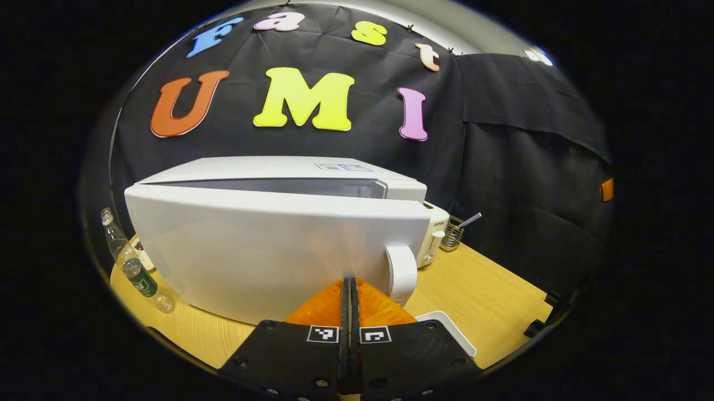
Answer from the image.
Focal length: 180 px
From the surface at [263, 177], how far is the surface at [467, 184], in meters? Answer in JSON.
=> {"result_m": 1.01}
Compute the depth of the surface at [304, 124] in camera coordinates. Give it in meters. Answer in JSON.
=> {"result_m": 0.52}
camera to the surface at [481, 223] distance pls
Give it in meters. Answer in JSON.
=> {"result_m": 0.81}
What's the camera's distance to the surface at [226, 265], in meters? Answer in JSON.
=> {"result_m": 0.10}
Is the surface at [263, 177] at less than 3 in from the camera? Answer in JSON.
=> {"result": false}
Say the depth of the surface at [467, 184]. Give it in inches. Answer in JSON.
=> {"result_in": 34}
